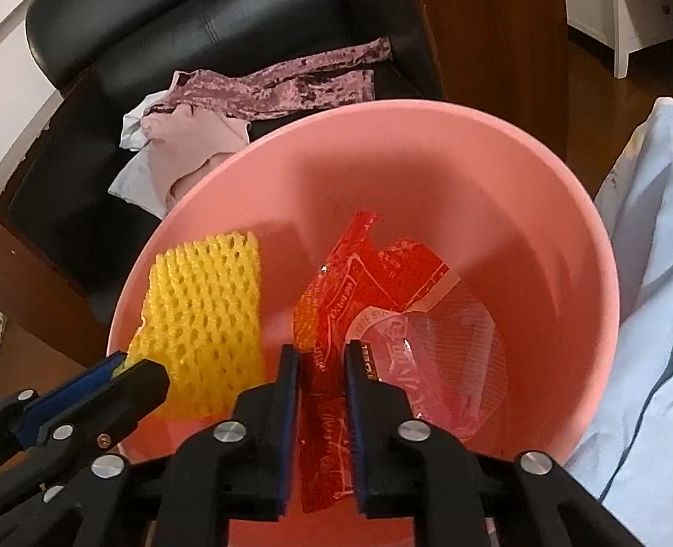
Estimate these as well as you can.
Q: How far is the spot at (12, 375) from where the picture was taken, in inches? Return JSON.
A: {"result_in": 43.3}
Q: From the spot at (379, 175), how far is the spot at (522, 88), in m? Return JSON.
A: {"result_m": 0.296}
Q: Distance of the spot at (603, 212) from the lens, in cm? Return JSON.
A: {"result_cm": 24.0}
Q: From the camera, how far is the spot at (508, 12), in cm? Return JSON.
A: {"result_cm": 32.2}
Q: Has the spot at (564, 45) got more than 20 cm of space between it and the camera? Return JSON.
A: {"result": true}
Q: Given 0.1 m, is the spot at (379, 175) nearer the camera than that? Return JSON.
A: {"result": false}
